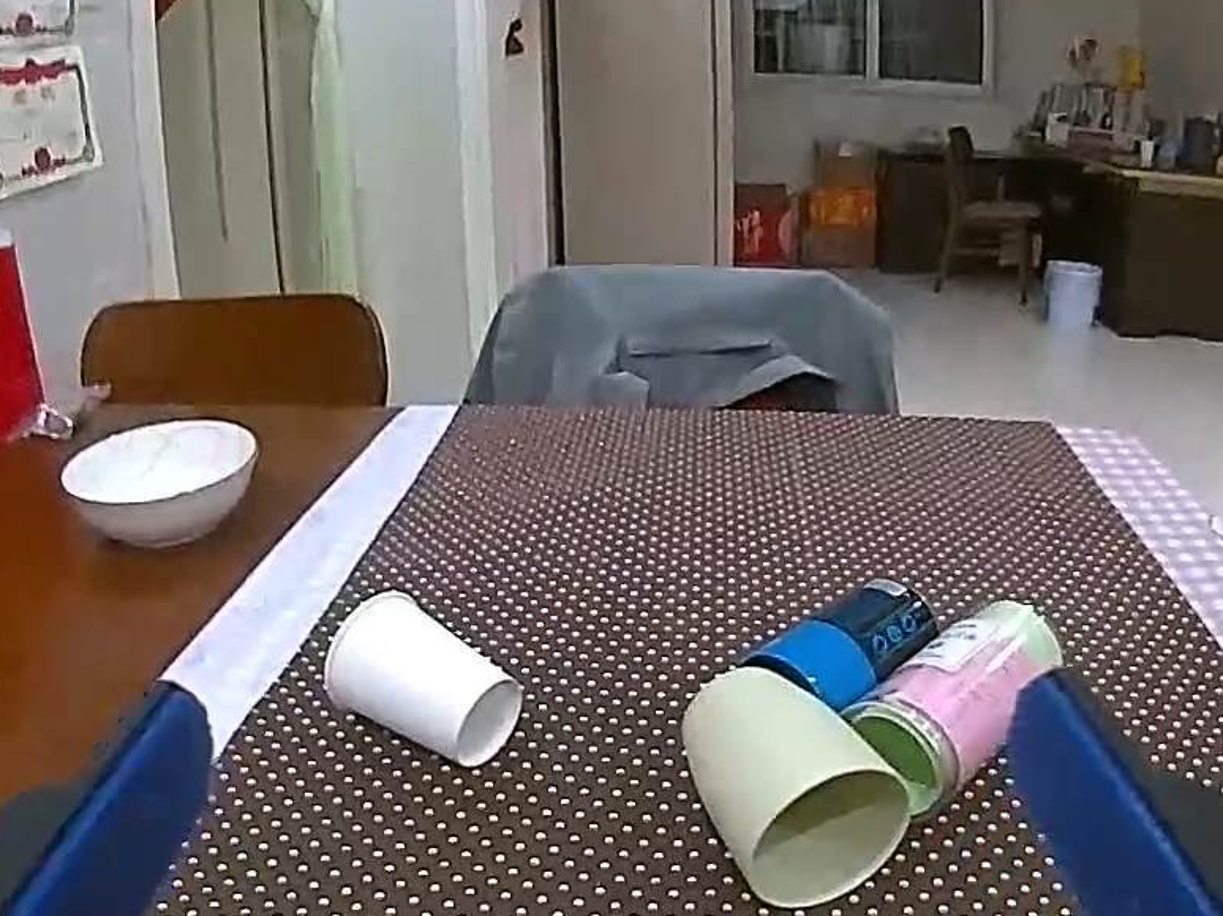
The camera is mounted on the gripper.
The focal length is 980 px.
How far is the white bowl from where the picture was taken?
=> approx. 69 cm
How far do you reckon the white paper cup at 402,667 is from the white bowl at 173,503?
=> approx. 31 cm
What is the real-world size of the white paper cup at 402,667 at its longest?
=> approx. 11 cm
